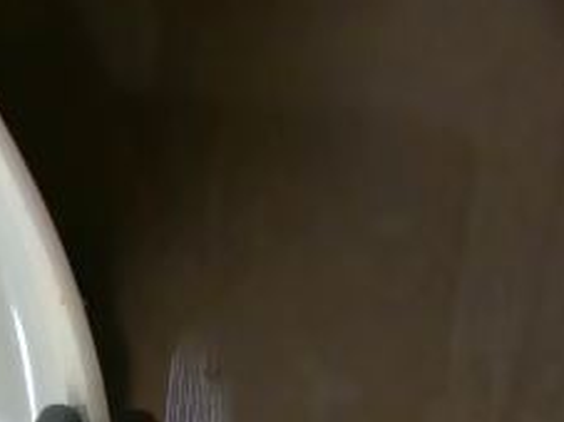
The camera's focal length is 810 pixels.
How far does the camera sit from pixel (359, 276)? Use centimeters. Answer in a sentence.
The camera sees pixel (359, 276) at a depth of 9.8 centimeters.

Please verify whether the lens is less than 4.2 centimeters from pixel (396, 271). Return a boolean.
False

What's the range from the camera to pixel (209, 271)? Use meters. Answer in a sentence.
The estimated depth of pixel (209, 271) from the camera is 0.097 meters.

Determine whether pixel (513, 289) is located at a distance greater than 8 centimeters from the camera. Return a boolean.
True

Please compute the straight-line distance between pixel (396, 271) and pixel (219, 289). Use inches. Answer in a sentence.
The distance of pixel (396, 271) from pixel (219, 289) is about 0.8 inches.

